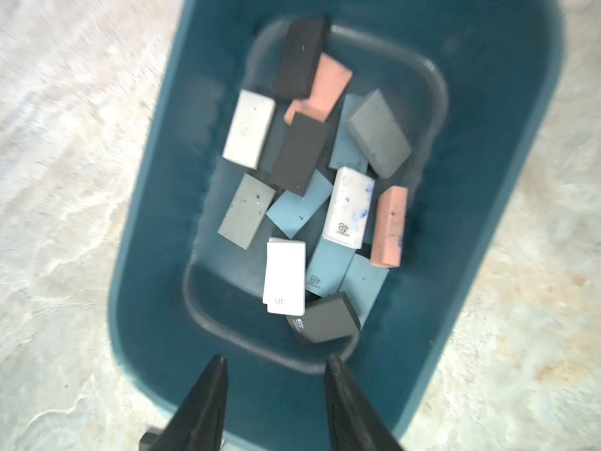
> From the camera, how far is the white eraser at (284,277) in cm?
about 16.4 centimetres
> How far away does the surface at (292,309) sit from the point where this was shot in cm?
about 16.5 centimetres
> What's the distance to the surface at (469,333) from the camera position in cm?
about 18.9 centimetres
